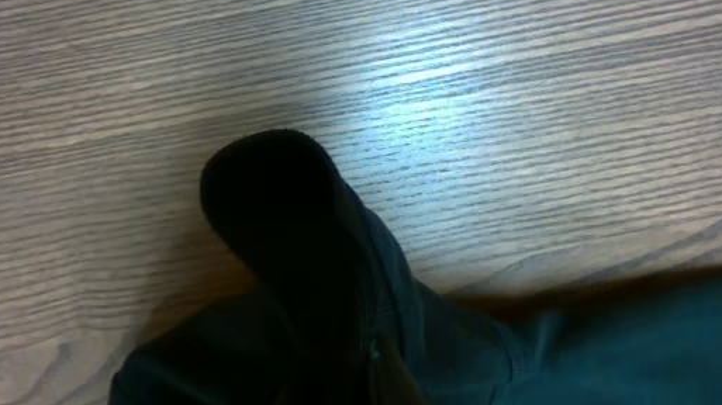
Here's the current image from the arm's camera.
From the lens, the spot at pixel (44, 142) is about 20cm away.
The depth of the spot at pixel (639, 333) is 23cm.
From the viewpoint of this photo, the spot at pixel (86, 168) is 20cm away.
